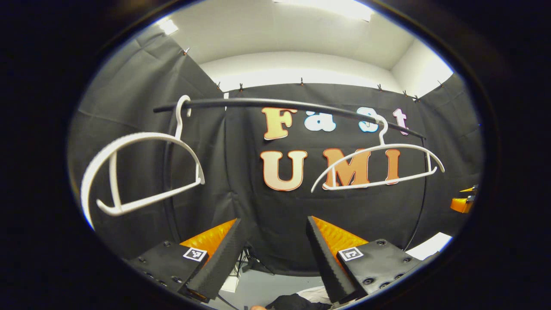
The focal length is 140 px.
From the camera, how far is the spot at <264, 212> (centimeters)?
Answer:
It's about 92.3cm away.
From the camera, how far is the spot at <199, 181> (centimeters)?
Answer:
It's about 30.5cm away.
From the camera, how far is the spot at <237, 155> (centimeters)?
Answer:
It's about 100.0cm away.
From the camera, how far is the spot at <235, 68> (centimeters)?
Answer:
It's about 179.5cm away.
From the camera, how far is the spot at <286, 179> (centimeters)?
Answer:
It's about 89.4cm away.
